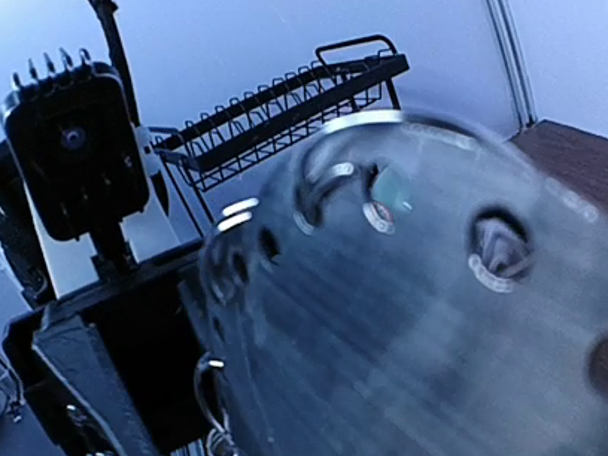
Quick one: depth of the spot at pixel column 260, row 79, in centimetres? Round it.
70
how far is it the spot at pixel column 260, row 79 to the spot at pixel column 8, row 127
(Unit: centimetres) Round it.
61
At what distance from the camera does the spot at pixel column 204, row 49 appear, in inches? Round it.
26
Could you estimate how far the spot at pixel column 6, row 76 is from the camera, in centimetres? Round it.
59
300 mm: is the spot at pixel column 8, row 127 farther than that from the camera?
No.
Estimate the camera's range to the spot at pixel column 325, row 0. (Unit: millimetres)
691
